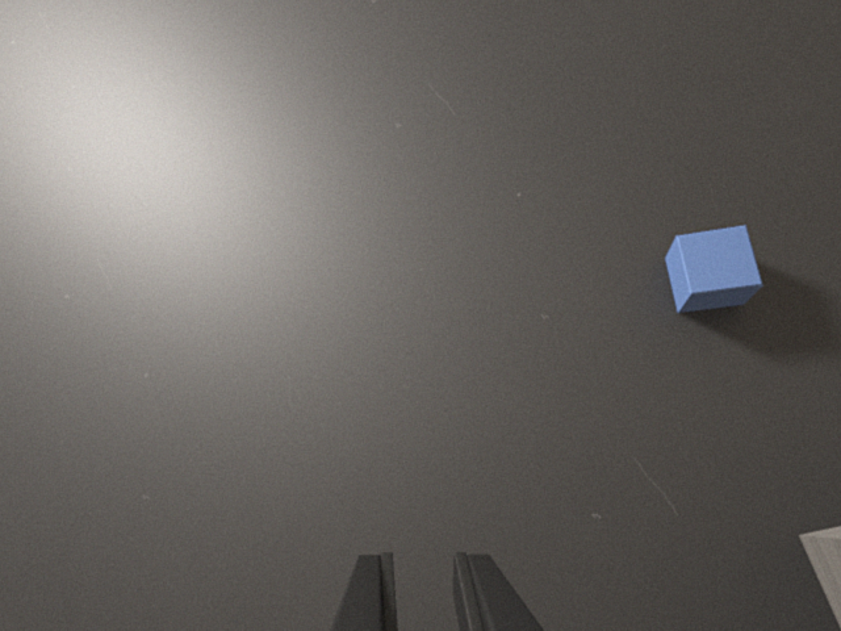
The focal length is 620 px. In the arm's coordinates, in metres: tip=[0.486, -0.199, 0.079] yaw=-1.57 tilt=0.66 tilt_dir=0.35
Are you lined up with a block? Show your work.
Block: pixel (712, 270)
Going straight down, the gripper lands at: (471, 546)
Gap right in the image ~ 0.075 m
Gap up in the image ~ 0.076 m
Image right, in the arm's axes = (cos(yaw), sin(yaw)) = (cos(-1.57), sin(-1.57)) = (0.001, -1.000)
Image up, in the arm's axes = (-sin(yaw), cos(yaw)) = (1.000, 0.001)
Move = gap right * image right + gap up * image up = 0.075 * (0.001, -1.000) + 0.076 * (1.000, 0.001) = (0.076, -0.075) m
Goal = tip + move = (0.486, -0.199) + (0.076, -0.075) = (0.562, -0.274) m
Length of the move = sqrt(0.076**2 + (-0.075)**2) = 0.107 m
Lined up (within 0.02 m)? 0.107 >= 0.02, so no
